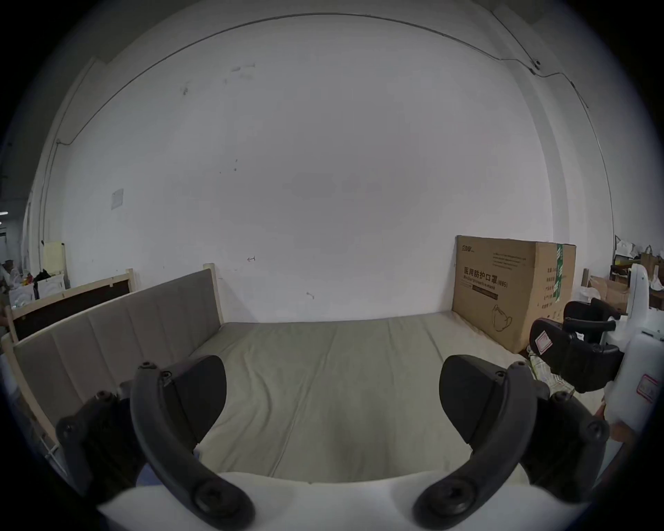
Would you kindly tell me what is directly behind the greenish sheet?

A white wall

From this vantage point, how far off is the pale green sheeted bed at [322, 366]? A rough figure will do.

0.70 m

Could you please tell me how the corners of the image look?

The corners are dark, with the black rounded edges typical of a fisheye lens.

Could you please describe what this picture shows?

A wide-angle view past dark gripper fingers shows a flat, cloth-covered surface like a bed against a plain white wall, with a padded grey panel on the left and a brown carton on the right.

